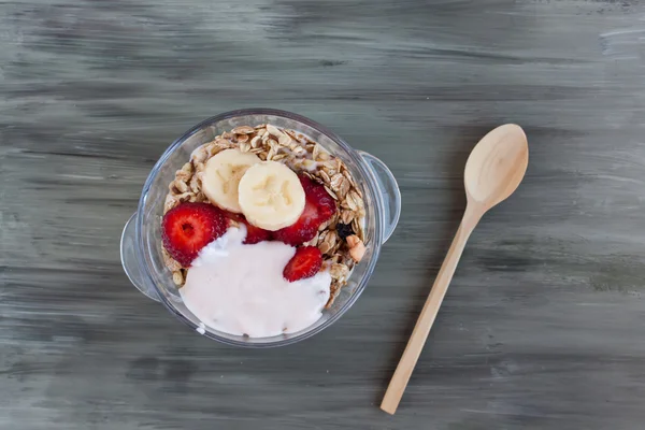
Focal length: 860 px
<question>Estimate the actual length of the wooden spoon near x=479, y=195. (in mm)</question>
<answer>~163 mm</answer>
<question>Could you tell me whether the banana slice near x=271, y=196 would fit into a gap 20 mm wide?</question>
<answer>no</answer>
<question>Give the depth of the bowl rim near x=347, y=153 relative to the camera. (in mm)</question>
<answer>~424 mm</answer>
